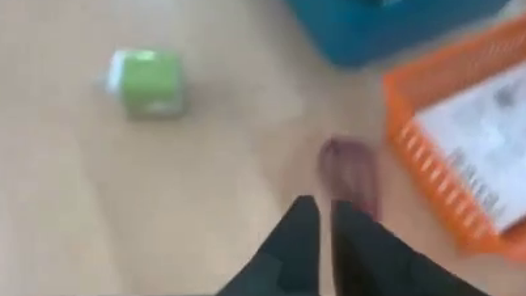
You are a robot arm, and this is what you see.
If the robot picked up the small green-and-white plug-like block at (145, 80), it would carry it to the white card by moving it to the right in the frame.
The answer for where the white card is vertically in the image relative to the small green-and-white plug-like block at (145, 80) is down.
